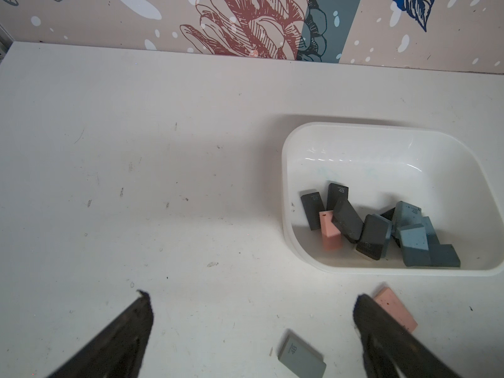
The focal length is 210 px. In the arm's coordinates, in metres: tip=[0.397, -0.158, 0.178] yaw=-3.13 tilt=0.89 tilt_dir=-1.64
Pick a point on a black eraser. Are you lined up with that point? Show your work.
Black eraser: pixel (311, 200)
Spot straight below the gripper: (237, 292)
Gap right in the image ≈ 0.095 m
Gap up in the image ≈ 0.104 m
Image right, in the arm's axes = (cos(yaw), sin(yaw)) = (cos(-3.13), sin(-3.13)) = (-1.000, -0.012)
Image up, in the arm's axes = (-sin(yaw), cos(yaw)) = (0.012, -1.000)
Move = gap right * image right + gap up * image up = 0.095 * (-1.000, -0.012) + 0.104 * (0.012, -1.000) = (-0.094, -0.105) m
Goal = tip + move = (0.397, -0.158) + (-0.094, -0.105) = (0.303, -0.263) m
Length of the move = sqrt((-0.094)^2 + (-0.105)^2) = 0.141 m
Lined up (within 0.02 m)? 0.141 >= 0.02, so no
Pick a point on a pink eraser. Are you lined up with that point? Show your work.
Pink eraser: pixel (387, 298)
Spot straight below the gripper: (237, 292)
Gap right in the image ≈ 0.173 m
Gap up in the image ≈ -0.007 m
Image right, in the arm's axes = (cos(yaw), sin(yaw)) = (cos(-3.13), sin(-3.13)) = (-1.000, -0.012)
Image up, in the arm's axes = (-sin(yaw), cos(yaw)) = (0.012, -1.000)
Move = gap right * image right + gap up * image up = 0.173 * (-1.000, -0.012) + (-0.007) * (0.012, -1.000) = (-0.173, 0.005) m
Goal = tip + move = (0.397, -0.158) + (-0.173, 0.005) = (0.224, -0.153) m
Length of the move = sqrt((-0.173)^2 + 0.005^2) = 0.173 m
Lined up (within 0.02 m)? 0.173 >= 0.02, so no
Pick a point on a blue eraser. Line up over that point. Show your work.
Blue eraser: pixel (410, 234)
Spot straight below the gripper: (237, 292)
Gap right in the image ≈ 0.191 m
Gap up in the image ≈ 0.056 m
Image right, in the arm's axes = (cos(yaw), sin(yaw)) = (cos(-3.13), sin(-3.13)) = (-1.000, -0.012)
Image up, in the arm's axes = (-sin(yaw), cos(yaw)) = (0.012, -1.000)
Move = gap right * image right + gap up * image up = 0.191 * (-1.000, -0.012) + 0.056 * (0.012, -1.000) = (-0.190, -0.058) m
Goal = tip + move = (0.397, -0.158) + (-0.190, -0.058) = (0.207, -0.216) m
Length of the move = sqrt((-0.190)^2 + (-0.058)^2) = 0.199 m
Lined up before moving (within 0.02 m)? 0.199 >= 0.02, so no
